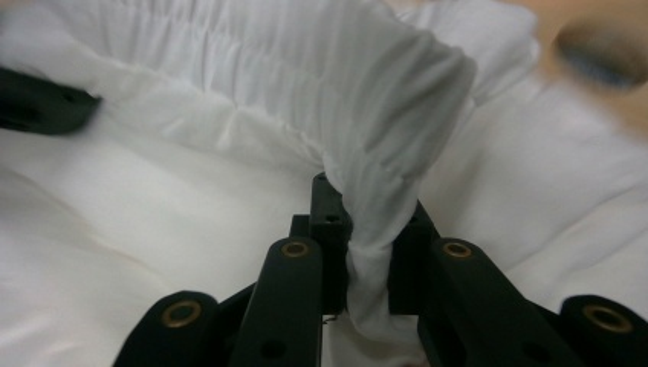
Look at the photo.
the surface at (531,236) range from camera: 13.4 cm
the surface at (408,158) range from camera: 7.1 cm
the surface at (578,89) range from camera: 16.9 cm
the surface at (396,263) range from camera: 7.7 cm
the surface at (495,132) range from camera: 15.4 cm
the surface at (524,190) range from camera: 14.6 cm
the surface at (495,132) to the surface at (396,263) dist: 10.8 cm
